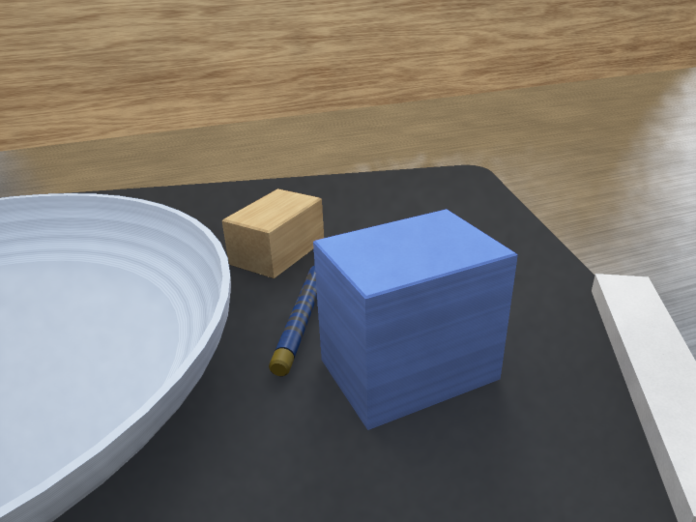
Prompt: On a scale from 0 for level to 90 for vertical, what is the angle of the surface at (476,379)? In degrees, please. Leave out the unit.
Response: 90

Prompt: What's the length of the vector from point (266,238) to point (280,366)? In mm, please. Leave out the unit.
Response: 79

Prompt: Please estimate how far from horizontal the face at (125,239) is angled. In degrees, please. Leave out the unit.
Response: 43

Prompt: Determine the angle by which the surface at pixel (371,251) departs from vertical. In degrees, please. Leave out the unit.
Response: 90

